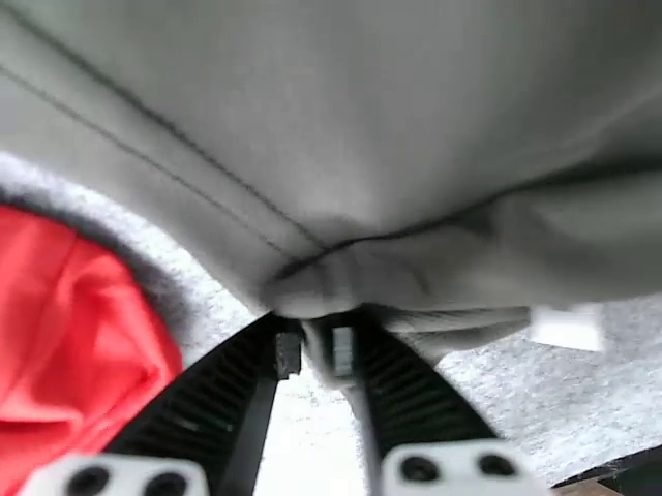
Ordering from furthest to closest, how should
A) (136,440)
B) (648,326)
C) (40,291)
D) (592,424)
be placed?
(592,424) → (648,326) → (40,291) → (136,440)

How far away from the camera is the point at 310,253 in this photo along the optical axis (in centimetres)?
12.2

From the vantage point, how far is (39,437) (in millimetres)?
102

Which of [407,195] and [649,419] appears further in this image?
[649,419]

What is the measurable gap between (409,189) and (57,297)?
8.5 cm

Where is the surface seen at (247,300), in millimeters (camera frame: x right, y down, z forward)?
(-20, 16, 129)

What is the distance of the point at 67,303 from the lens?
0.107 meters

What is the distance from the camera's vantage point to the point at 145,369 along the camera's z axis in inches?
5.01

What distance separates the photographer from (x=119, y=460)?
0.074 m

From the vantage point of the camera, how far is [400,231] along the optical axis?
0.122 m

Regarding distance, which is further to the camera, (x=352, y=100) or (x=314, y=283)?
(x=314, y=283)

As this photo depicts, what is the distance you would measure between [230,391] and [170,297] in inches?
1.79

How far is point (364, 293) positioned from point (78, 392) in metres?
0.072

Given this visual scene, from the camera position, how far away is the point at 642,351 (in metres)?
0.168

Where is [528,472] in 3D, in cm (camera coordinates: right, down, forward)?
(3.2, 3.5, 7.2)

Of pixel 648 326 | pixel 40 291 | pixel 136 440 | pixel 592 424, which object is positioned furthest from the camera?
pixel 592 424

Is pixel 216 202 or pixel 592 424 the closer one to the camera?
pixel 216 202

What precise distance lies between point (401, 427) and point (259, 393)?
3.2cm

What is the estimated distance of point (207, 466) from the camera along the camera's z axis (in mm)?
78

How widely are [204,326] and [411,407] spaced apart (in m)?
0.075

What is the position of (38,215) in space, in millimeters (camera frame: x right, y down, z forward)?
(-63, -6, 107)

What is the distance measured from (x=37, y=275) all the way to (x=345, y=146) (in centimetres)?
7.3

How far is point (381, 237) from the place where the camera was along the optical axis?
123mm
